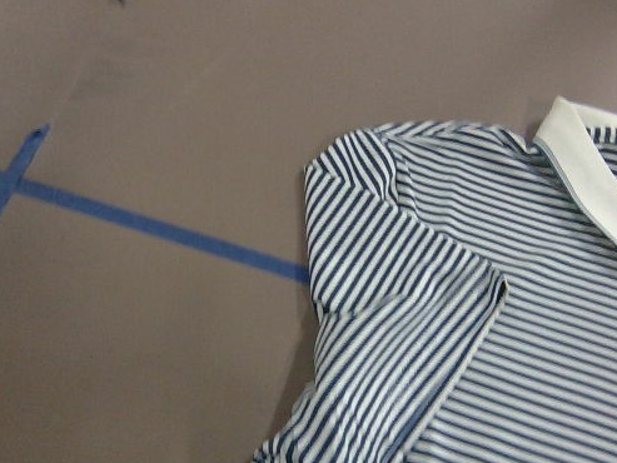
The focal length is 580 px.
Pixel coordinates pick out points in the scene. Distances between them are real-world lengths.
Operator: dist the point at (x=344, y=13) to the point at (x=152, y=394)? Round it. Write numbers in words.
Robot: Thirty centimetres
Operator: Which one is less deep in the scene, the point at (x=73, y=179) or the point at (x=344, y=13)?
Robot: The point at (x=73, y=179)
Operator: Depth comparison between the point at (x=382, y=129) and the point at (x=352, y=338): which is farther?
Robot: The point at (x=382, y=129)
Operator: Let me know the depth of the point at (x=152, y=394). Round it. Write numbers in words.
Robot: Twenty-nine centimetres
